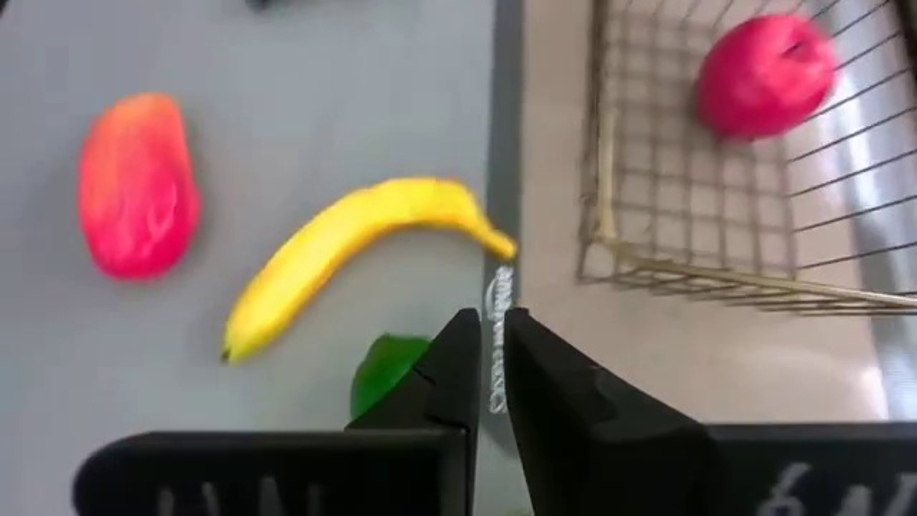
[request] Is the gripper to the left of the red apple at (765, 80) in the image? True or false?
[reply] True.
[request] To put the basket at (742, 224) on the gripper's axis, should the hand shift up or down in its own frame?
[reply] Move down.
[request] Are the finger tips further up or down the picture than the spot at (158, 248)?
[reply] The finger tips are further down in the picture.
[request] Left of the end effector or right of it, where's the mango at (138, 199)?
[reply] I'd say left.
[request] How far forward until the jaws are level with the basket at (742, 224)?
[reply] Roughly 22.6 cm.
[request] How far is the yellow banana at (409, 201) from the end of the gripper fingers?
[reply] 19.4 cm in a straight line.
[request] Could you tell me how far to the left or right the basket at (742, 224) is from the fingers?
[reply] Best guess: 19.7 cm right.
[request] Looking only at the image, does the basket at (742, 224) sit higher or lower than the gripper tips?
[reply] In the image, the basket at (742, 224) appears higher than the gripper tips.
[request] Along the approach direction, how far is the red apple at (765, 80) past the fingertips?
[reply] Roughly 22.0 cm ahead of the tips.
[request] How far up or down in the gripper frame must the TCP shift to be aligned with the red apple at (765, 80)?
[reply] The gripper should go 5.5 cm up.
